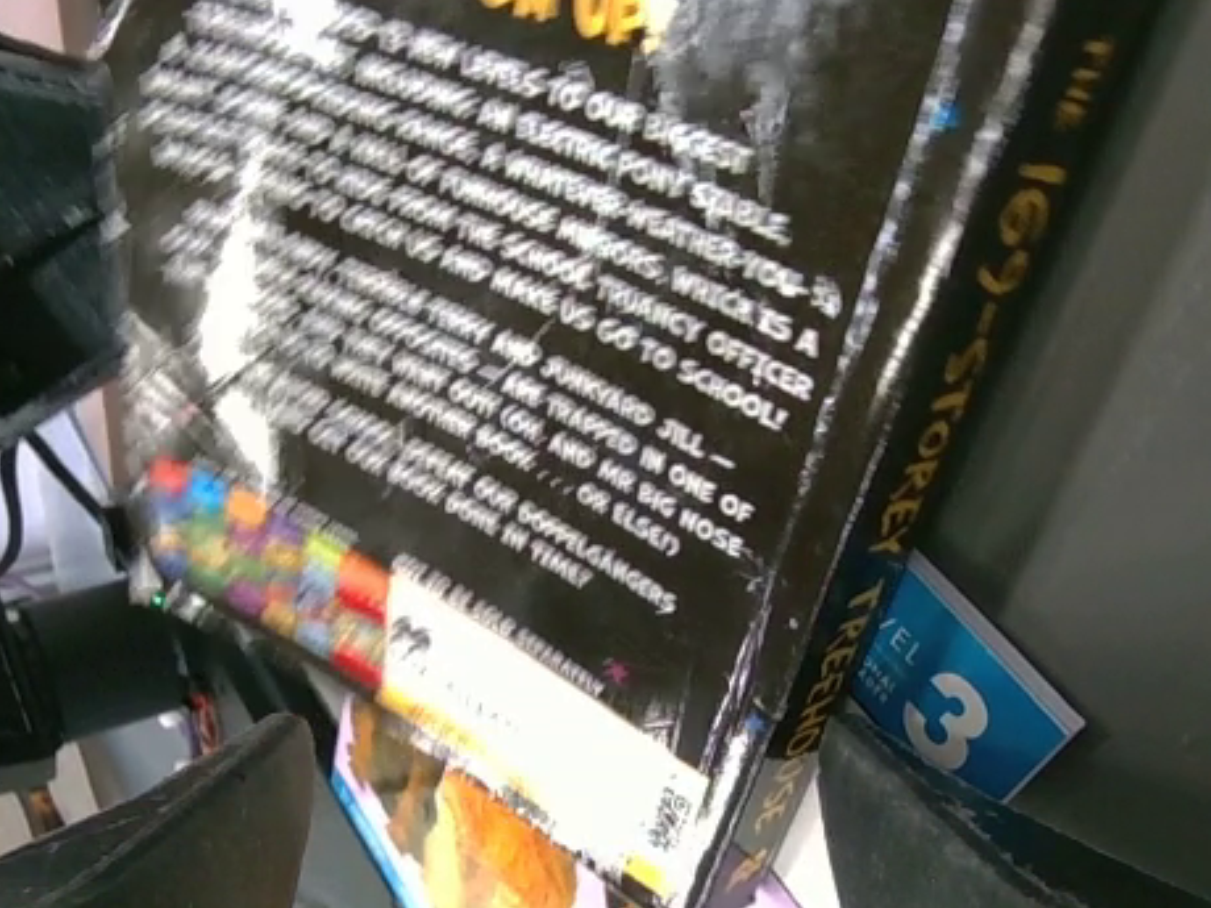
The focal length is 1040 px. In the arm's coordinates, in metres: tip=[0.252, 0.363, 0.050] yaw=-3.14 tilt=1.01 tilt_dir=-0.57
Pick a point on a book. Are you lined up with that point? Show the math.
Book: at (583, 296)
Going straight down, the gripper lands at: (569, 734)
Gap right in the picture ≈ 0.002 m
Gap up in the picture ≈ 0.062 m
Picture right, in the arm's axes = (cos(yaw), sin(yaw)) = (cos(-3.14), sin(-3.14)) = (-1.000, -0.002)
Picture up, in the arm's axes = (-sin(yaw), cos(yaw)) = (0.002, -1.000)
Move = gap right * picture right + gap up * picture up = 0.002 * (-1.000, -0.002) + 0.062 * (0.002, -1.000) = (-0.002, -0.062) m
New position = tip + move = (0.252, 0.363) + (-0.002, -0.062) = (0.250, 0.301) m
Length of the move = sqrt((-0.002)^2 + (-0.062)^2) = 0.062 m
Lined up (within 0.02 m)? 0.062 >= 0.02, so no
